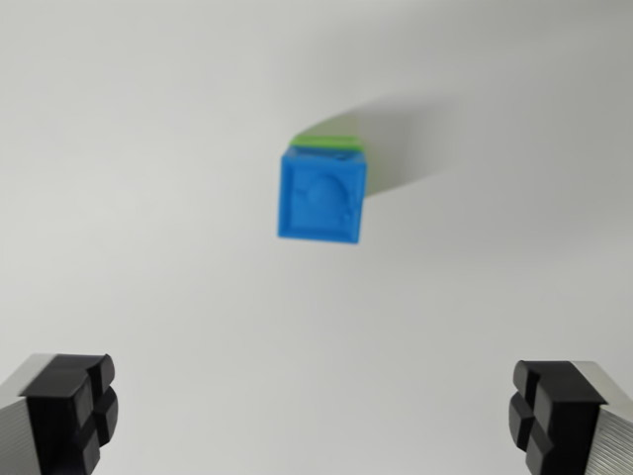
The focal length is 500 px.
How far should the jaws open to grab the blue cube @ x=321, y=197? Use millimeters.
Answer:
52mm.
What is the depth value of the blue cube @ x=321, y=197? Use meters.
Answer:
0.32m.
